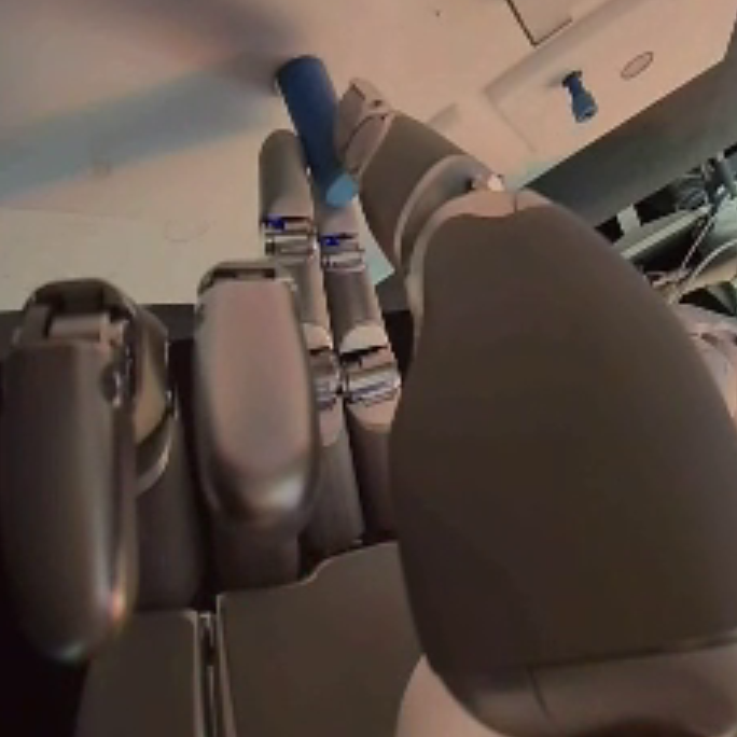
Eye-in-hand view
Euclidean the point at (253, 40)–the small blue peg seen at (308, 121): 3.1 cm.
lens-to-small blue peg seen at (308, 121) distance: 12.3 cm.
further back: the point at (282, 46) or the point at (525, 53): The point at (525, 53).
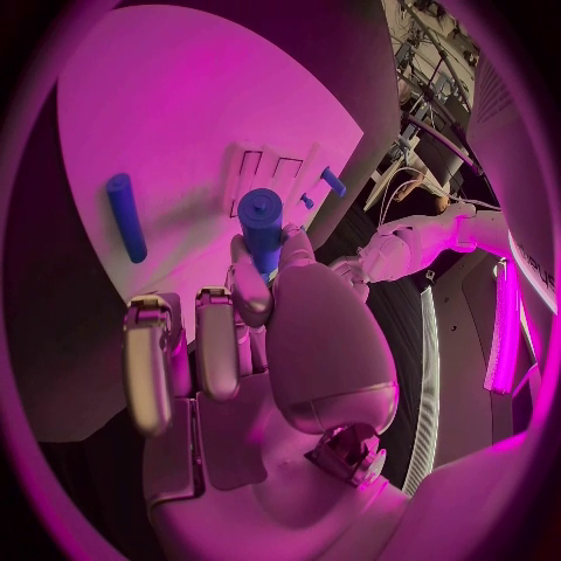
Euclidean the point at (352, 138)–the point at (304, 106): 16.3 cm.
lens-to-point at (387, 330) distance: 122.5 cm.
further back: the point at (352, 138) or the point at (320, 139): The point at (352, 138).
